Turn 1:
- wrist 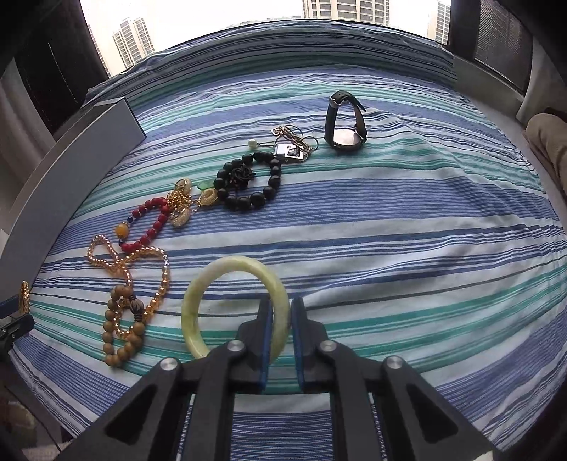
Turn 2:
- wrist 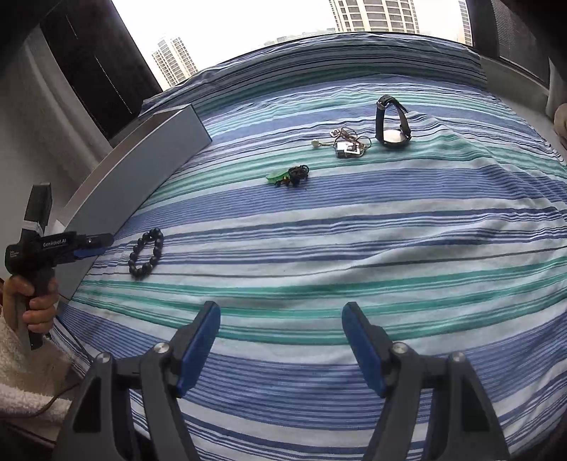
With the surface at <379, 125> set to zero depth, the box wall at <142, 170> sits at 11.1 cm.
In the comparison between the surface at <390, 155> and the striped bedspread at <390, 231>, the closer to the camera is the striped bedspread at <390, 231>.
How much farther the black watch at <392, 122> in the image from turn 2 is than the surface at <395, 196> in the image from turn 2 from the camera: 7.5 cm.
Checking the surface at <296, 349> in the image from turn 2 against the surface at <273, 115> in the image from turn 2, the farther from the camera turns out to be the surface at <273, 115> in the image from turn 2.
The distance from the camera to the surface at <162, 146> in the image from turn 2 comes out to 34.3 cm.
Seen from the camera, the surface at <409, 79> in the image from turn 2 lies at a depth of 36.6 cm.
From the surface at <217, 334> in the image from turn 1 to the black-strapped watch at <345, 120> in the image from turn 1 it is 30.0 cm.
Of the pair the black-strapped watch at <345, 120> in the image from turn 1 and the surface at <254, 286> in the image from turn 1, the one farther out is the black-strapped watch at <345, 120> in the image from turn 1.
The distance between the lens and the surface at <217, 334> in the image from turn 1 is 14.9 cm.
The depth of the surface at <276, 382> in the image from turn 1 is 12.9 cm.
